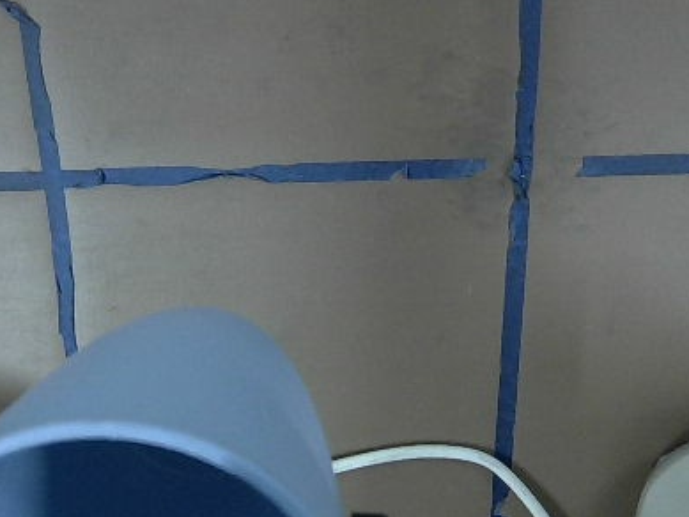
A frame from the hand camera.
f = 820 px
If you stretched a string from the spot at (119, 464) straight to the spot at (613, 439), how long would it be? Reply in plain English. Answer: The spot at (119, 464) and the spot at (613, 439) sit about 0.325 meters from each other.
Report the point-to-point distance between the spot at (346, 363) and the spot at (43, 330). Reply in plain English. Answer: From the spot at (346, 363) to the spot at (43, 330) it is 0.166 meters.
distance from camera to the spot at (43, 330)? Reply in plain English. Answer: The depth at the spot at (43, 330) is 0.435 meters.
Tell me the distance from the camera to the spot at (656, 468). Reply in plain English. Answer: In camera coordinates, the spot at (656, 468) has a depth of 0.452 meters.
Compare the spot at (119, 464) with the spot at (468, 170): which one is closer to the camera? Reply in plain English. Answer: Between the spot at (119, 464) and the spot at (468, 170), the lens is nearest to the spot at (119, 464).
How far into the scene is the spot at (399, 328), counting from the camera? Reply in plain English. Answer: By my estimate, the spot at (399, 328) is 0.435 meters from the camera.
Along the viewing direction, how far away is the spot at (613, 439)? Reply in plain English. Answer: The distance between the camera and the spot at (613, 439) comes out to 0.456 meters.
